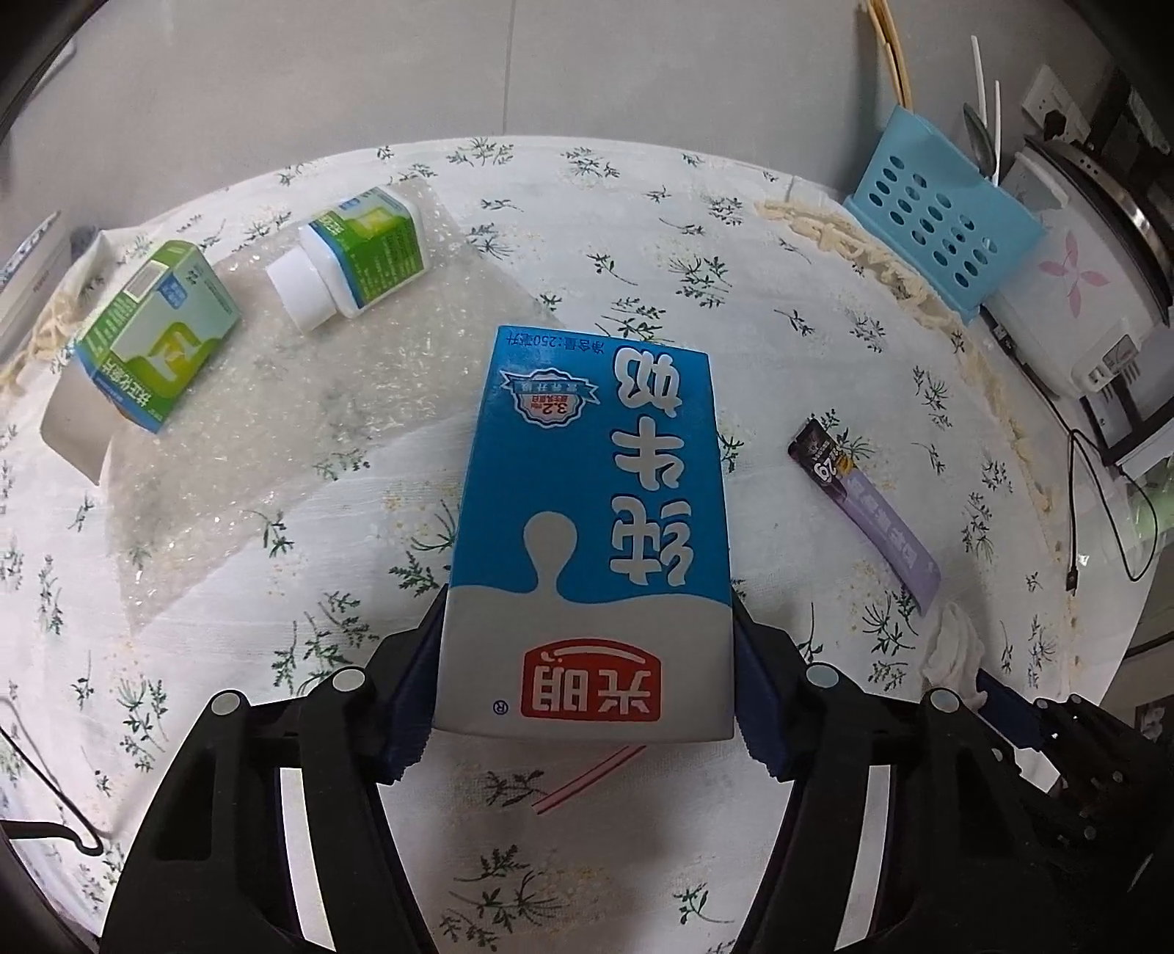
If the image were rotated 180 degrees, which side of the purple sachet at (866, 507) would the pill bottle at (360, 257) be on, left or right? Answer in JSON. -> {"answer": "right"}
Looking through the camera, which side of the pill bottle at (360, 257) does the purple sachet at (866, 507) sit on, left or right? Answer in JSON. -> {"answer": "right"}
